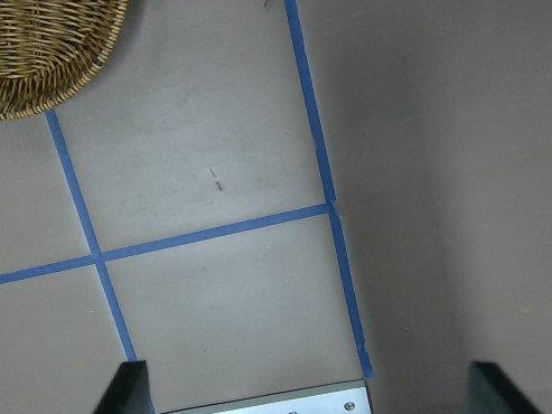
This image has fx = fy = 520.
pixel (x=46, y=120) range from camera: 48.1 centimeters
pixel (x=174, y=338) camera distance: 53.8 centimeters
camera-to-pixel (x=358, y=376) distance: 54.7 centimeters
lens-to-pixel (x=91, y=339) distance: 54.0 centimeters
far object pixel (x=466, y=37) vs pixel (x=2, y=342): pixel (x=2, y=342)
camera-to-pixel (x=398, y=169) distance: 49.1 centimeters
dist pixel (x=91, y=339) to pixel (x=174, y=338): 8.8 centimeters
